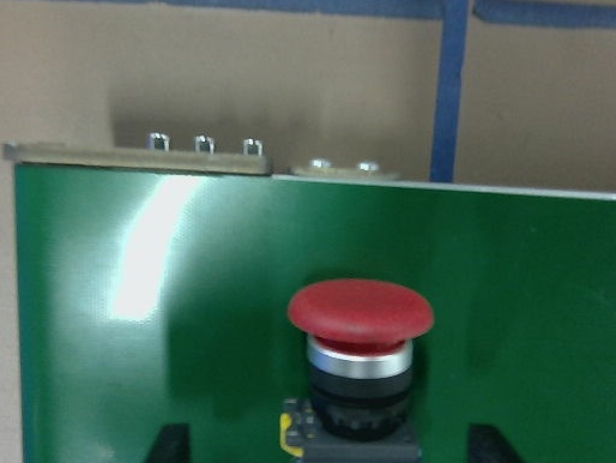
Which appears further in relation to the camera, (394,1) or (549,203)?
(394,1)

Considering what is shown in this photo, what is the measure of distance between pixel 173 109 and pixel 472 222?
0.427 feet

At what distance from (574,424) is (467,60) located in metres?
0.144

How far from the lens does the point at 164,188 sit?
166mm

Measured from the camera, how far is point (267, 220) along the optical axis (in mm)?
170

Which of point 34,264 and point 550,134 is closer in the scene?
point 34,264

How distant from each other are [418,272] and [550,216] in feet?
0.144

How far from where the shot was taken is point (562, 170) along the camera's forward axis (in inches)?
9.46

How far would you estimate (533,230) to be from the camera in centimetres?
17.4

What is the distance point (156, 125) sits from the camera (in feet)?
0.757

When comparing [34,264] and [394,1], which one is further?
[394,1]

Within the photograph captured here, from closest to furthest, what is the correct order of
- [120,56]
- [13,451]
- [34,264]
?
[34,264] → [120,56] → [13,451]

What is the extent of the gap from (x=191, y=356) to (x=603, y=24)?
0.209m

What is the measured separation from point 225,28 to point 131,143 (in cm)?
6.1

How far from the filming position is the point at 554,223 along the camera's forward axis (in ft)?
0.572

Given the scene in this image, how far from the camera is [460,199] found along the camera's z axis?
6.75 inches

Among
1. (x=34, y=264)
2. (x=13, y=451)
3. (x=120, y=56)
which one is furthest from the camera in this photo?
(x=13, y=451)

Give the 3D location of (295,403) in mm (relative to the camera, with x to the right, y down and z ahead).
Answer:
(-4, 55, 175)

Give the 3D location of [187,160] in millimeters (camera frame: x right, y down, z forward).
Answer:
(-36, -21, 165)

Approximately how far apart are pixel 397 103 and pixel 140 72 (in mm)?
106

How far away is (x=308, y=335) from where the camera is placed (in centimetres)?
16.5

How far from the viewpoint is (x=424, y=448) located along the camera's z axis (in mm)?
183

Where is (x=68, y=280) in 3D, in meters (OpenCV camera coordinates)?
(-0.074, 0.015, 0.169)
